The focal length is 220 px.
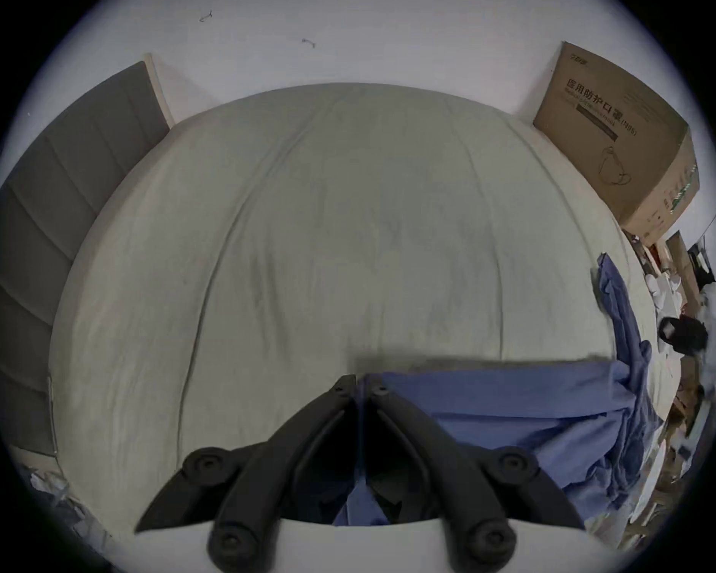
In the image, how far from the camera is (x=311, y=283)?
0.562 ft

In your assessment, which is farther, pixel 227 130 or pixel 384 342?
pixel 227 130

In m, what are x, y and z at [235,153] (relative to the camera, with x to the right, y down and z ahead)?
(-0.200, -0.217, 0.273)

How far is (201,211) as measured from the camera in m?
0.212

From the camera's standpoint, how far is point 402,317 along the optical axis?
16.1cm

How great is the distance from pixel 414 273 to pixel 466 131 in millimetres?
388

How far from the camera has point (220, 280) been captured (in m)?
0.171

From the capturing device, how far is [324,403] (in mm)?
81

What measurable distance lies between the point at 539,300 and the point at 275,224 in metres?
0.278

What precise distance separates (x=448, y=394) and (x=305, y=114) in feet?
1.664

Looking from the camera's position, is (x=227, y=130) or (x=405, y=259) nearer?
(x=405, y=259)

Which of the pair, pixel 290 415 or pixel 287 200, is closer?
pixel 290 415

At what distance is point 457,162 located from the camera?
26.7 cm

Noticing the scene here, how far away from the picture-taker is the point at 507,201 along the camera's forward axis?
0.770ft

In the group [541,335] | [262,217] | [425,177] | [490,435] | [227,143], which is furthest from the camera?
[227,143]

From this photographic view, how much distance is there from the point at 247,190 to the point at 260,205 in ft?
0.135

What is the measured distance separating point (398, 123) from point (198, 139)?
444mm

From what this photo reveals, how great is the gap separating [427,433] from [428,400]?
0.280 feet

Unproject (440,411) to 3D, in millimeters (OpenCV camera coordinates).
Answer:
(60, 90, 133)

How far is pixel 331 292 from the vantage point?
168 millimetres

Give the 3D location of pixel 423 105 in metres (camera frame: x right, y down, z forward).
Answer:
(0.162, -0.452, 0.400)

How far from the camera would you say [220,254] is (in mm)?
183

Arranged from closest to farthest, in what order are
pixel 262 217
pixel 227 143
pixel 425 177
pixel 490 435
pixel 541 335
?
1. pixel 490 435
2. pixel 541 335
3. pixel 262 217
4. pixel 425 177
5. pixel 227 143
